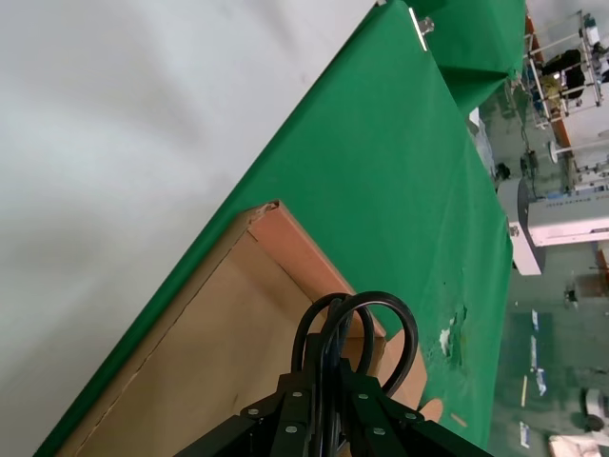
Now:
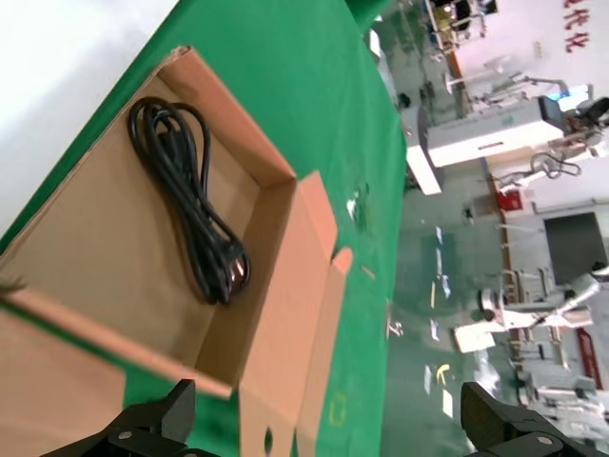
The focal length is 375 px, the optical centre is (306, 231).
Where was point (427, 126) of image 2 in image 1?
[529, 201]
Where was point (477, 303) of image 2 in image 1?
[579, 405]
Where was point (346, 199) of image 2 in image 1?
[439, 330]
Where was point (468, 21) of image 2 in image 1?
[581, 89]
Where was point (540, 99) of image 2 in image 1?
out of view
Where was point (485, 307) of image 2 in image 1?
[591, 412]
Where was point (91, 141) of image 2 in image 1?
[155, 320]
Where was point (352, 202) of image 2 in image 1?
[446, 332]
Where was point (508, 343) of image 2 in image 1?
out of view
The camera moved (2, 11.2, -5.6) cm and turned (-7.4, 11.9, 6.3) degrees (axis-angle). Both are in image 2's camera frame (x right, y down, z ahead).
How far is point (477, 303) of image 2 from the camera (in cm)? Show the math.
In image 1: (579, 405)
Lens distortion: small
With the camera's turn undone = (579, 405) rotated by (7.4, -11.9, -6.3) degrees = (478, 311)
Disparity in y = 311 - 303 = 8 px, too small to triangulate
Estimated depth ≈ 524.3 cm
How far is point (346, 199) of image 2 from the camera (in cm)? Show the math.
In image 1: (439, 330)
Lens distortion: small
With the camera's turn undone = (439, 330) rotated by (7.4, -11.9, -6.3) degrees = (361, 266)
Disparity in y = 266 - 199 = 67 px
Pixels from centre = 266 - 231 = 35 px
Depth = (focal length · move down - pixels from centre · move ahead) / disparity = (375 · 11.2 - 35 · (-5.6)) / 67 = (4200 - (-196)) / 67 = 4396 / 67 = 65.6 cm
